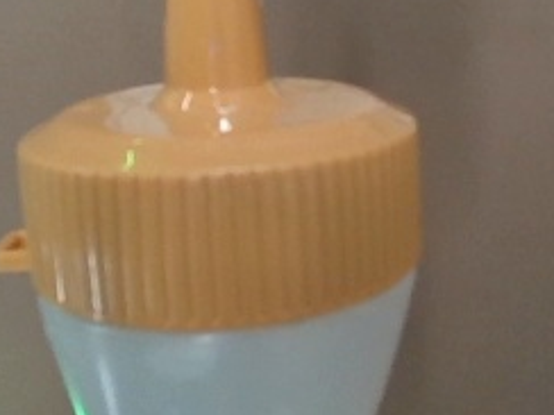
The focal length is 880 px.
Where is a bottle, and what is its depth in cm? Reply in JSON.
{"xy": [219, 239], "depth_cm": 9.1}
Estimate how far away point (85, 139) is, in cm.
10.1
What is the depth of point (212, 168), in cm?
9.1
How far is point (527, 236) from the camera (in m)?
0.30
